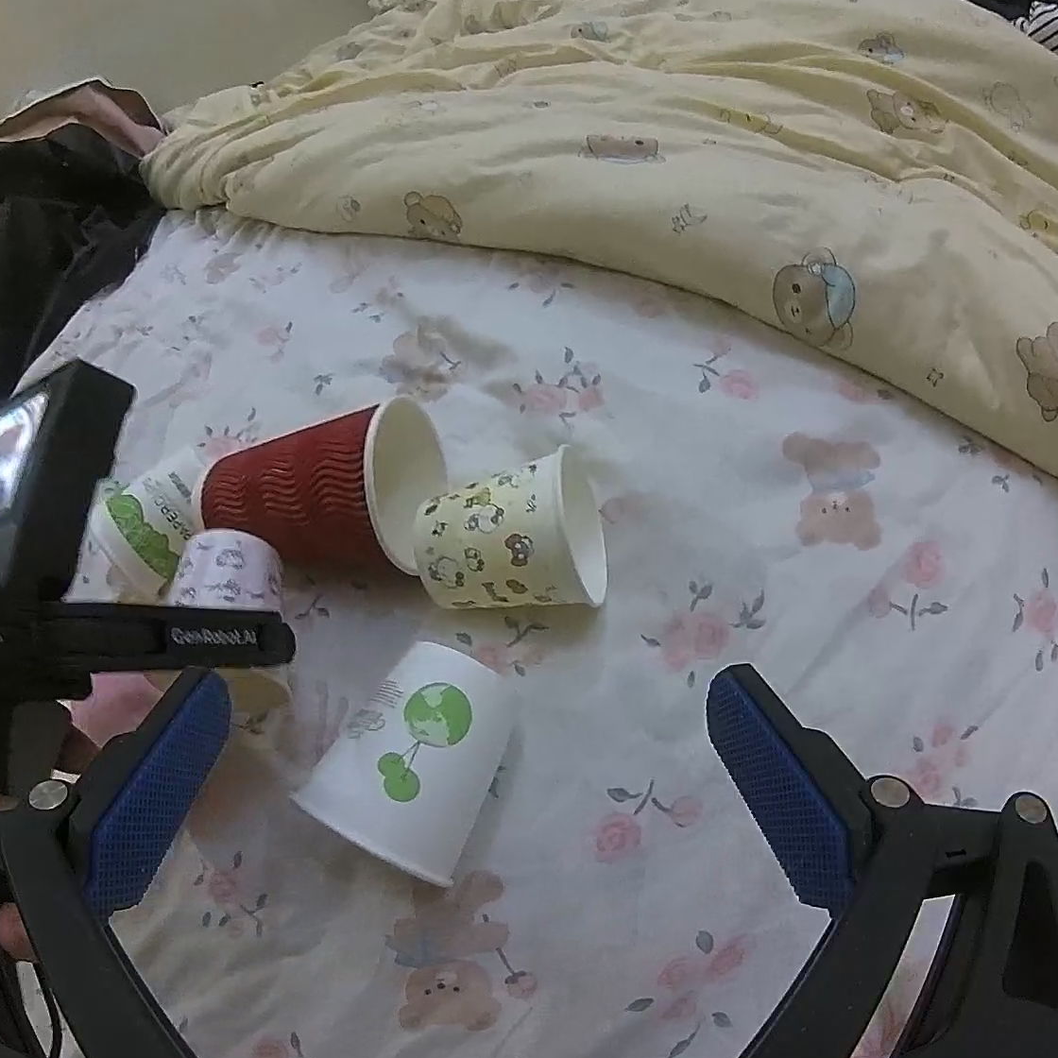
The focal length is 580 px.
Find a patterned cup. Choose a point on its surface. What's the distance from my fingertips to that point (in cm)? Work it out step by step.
Where the fingertips would meet: at (472, 666), depth ~ 12.9 cm
Patterned cup: at (331, 493), depth ~ 25.0 cm
Forward = object depth - fingertip depth = 25.0 - 12.9 = 12.1 cm
Right of the fingertips ~ -6.1 cm
Down from the fingertips ~ -4.2 cm
Straight-line distance = sqrt(forward**2 + right**2 + down**2) = sqrt(12.1**2 + (-6.1)**2 + (-4.2)**2) = 14.2 cm
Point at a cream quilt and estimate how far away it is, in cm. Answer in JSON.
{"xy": [772, 127], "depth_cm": 32.5}
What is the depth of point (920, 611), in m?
0.191
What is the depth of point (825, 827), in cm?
6.1
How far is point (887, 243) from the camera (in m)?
0.228
